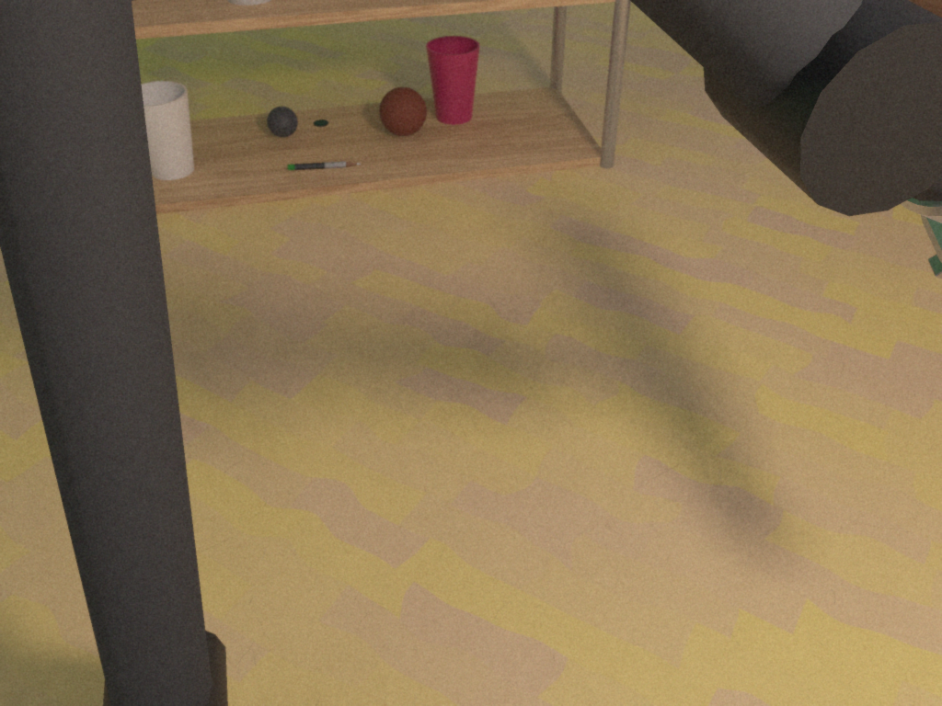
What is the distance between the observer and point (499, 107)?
1.356 metres

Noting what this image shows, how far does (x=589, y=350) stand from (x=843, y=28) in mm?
656

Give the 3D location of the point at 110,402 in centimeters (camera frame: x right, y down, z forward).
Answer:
(-12.8, 1.7, 32.1)

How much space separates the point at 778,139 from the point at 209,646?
1.290 feet

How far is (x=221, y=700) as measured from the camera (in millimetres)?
482

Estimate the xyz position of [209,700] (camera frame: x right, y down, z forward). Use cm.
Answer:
(-13.7, 18.1, 47.2)

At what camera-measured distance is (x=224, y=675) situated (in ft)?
1.638

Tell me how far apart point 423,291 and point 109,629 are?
25.33 inches

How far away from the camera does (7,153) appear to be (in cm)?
26.2

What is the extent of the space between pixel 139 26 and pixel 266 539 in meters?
0.612

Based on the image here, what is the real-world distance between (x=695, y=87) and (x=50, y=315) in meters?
1.313

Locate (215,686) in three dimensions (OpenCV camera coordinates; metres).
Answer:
(-0.136, 0.178, 0.482)

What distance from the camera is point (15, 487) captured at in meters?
0.780

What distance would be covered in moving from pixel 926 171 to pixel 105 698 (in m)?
0.456

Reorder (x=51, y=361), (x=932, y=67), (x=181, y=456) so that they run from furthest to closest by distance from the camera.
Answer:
1. (x=181, y=456)
2. (x=51, y=361)
3. (x=932, y=67)

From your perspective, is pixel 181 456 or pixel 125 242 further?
pixel 181 456

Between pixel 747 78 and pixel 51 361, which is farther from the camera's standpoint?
pixel 51 361

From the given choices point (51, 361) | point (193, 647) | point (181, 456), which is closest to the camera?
point (51, 361)

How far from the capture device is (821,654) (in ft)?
2.136

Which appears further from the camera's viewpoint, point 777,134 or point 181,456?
point 181,456

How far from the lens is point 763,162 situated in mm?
1242

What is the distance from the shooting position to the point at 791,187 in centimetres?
118.5

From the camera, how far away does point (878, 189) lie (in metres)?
0.298
